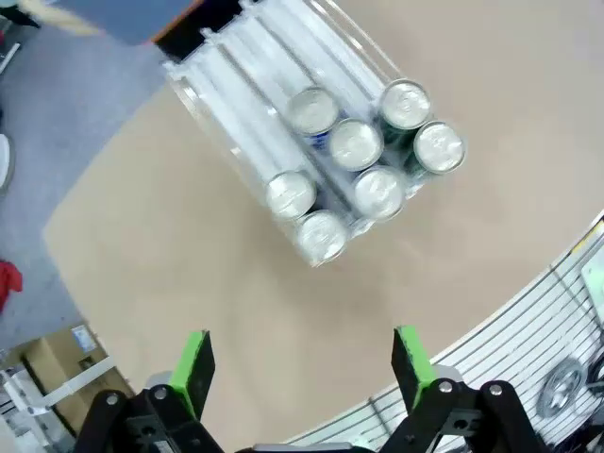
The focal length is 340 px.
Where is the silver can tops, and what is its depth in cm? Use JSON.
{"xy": [355, 142], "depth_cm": 31.4}
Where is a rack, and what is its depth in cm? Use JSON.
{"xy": [248, 99], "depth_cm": 46.5}
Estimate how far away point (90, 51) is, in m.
1.47
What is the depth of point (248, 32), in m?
0.45
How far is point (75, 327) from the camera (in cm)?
146.5
